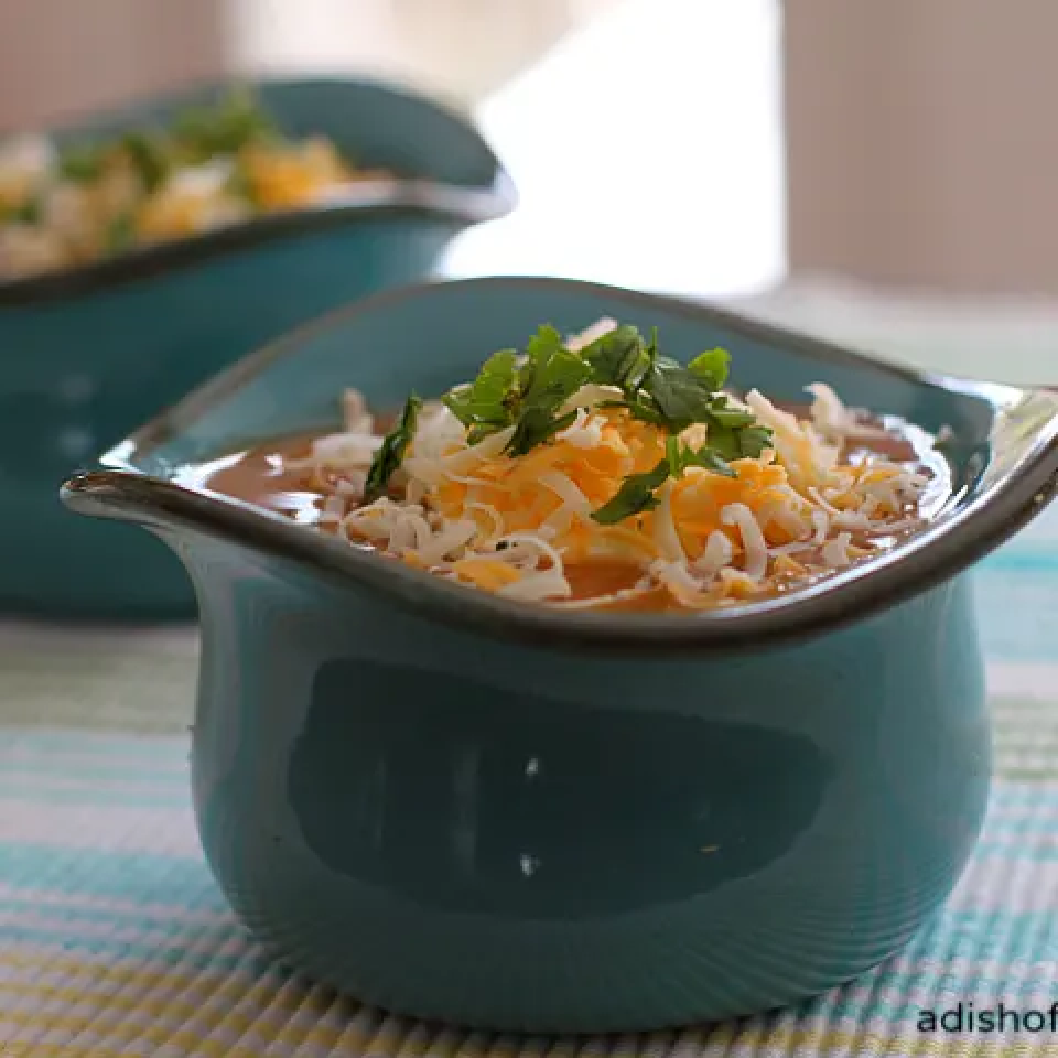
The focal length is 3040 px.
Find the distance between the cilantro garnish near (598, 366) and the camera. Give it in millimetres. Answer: 423 millimetres
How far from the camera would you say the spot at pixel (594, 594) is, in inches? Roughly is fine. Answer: 15 inches
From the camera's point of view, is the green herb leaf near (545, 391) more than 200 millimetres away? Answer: Yes
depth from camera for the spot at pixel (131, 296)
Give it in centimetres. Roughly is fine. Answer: 56 centimetres
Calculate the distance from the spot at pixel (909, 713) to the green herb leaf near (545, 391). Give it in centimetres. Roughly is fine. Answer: 7 centimetres
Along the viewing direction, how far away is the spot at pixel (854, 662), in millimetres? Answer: 384 millimetres
